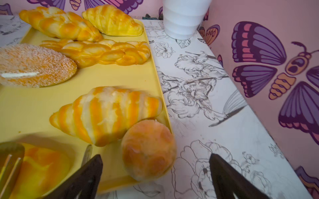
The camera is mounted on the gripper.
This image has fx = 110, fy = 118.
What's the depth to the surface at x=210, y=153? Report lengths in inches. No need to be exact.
Estimated at 7 in.
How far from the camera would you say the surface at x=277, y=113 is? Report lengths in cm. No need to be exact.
Estimated at 23 cm.
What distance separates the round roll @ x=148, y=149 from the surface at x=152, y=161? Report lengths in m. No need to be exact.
0.01 m
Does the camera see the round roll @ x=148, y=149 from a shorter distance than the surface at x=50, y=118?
Yep
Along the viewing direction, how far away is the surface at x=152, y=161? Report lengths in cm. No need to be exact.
12 cm or so.
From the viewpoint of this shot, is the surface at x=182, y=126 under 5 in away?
Nope
